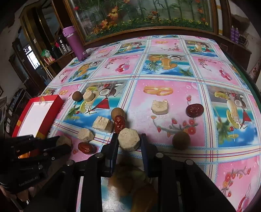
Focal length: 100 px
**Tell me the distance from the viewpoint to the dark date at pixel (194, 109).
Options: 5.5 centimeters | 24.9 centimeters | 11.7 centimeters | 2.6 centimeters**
11.7 centimeters

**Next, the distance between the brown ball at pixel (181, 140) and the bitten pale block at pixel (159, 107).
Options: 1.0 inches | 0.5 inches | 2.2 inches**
2.2 inches

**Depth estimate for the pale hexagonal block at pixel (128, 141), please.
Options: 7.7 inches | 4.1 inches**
4.1 inches

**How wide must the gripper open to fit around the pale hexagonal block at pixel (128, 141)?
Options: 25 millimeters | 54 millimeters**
25 millimeters

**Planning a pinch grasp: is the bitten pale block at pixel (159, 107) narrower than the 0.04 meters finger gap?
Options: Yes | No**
Yes

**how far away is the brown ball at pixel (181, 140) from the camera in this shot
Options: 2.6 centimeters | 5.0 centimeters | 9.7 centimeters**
9.7 centimeters

